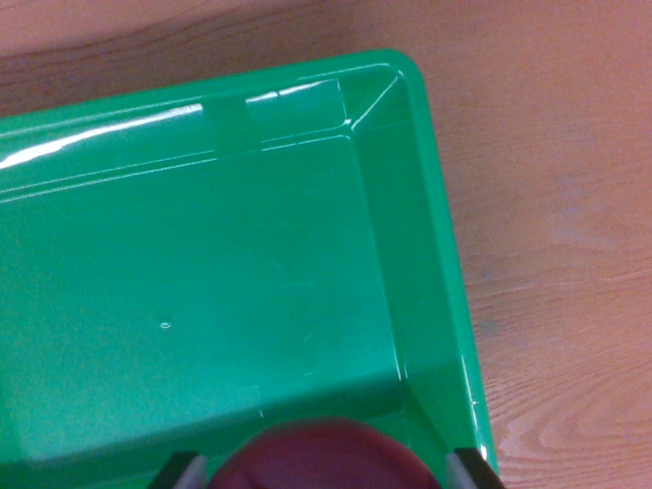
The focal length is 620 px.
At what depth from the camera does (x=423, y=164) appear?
1.186 ft

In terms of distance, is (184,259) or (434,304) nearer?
(434,304)

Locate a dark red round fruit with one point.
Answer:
[321, 458]

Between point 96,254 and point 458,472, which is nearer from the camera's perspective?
point 458,472

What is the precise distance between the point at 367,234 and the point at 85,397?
0.251 meters

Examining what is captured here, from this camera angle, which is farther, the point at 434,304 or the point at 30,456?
the point at 30,456

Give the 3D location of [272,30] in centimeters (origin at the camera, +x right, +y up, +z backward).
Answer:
(-4.4, 16.8, -47.4)

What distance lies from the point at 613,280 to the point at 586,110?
140 millimetres

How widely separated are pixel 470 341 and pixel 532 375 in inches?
6.70

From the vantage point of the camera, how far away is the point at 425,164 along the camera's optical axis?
1.186 ft

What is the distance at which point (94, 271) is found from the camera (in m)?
0.475

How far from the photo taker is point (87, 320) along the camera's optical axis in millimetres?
477

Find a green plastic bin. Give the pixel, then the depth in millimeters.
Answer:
[428, 205], 367 millimeters

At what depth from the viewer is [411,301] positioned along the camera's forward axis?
0.442 meters

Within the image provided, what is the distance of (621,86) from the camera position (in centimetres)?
49.9

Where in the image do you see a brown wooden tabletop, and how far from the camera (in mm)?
[560,205], 504 mm

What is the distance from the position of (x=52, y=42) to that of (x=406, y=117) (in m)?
0.278

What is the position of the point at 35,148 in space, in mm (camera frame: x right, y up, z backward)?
(-182, 63, -386)

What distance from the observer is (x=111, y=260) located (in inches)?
18.71

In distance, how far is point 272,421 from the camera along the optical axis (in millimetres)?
495
